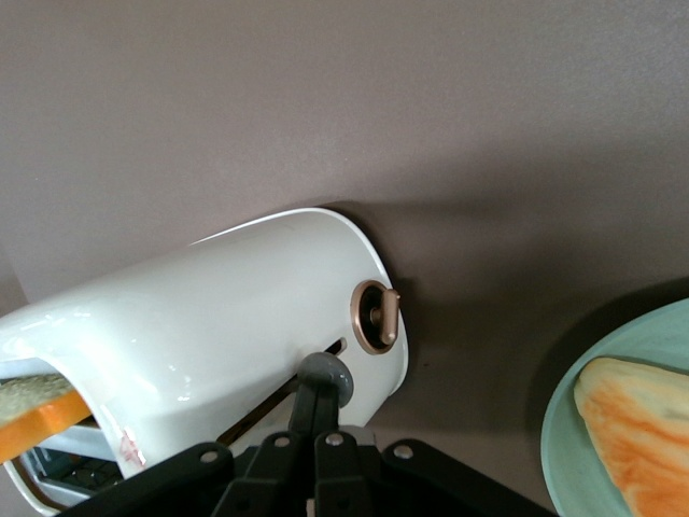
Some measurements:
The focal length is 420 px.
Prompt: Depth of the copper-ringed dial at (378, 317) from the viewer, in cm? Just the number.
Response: 21.7

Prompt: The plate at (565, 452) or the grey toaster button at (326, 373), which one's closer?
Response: grey toaster button

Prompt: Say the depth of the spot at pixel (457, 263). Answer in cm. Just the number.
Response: 23.4

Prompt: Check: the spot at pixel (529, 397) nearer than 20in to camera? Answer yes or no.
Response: Yes.

